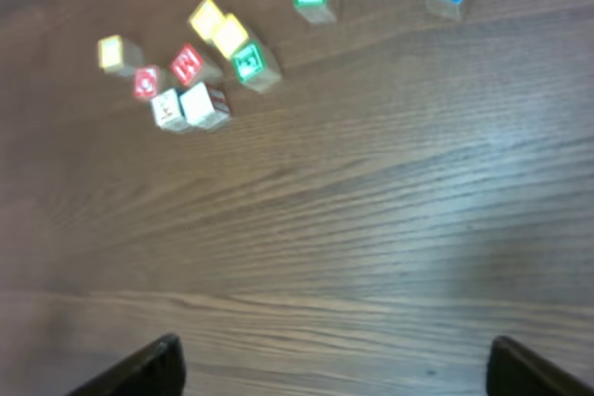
**Question:** Straight-line distance, gripper fingertips to the whitish block seen at 120,54? Use millimeters. Answer in JSON.
**Answer:** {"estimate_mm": 430}

**Question:** camera to the cube seen at 256,66 distance pls
Use millimeters. Answer in JSON.
**Answer:** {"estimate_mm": 337}

**Question:** left or right of the gripper, the cube seen at 256,66? Answer in JSON.
**Answer:** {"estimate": "left"}

